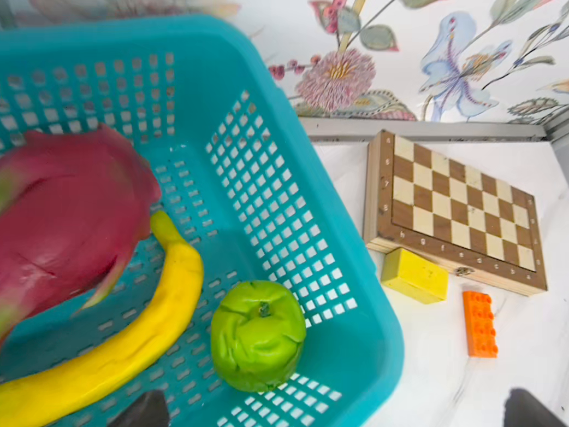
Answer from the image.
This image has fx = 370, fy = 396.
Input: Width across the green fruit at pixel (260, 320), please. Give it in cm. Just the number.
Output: 6.0
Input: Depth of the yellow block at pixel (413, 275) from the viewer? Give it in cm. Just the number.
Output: 35.5
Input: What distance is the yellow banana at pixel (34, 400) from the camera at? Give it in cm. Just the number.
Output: 20.1
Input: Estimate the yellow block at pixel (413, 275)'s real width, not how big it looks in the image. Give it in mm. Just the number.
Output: 37
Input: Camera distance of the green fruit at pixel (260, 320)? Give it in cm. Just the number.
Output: 23.8
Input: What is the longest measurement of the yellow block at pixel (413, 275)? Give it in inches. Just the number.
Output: 2.7
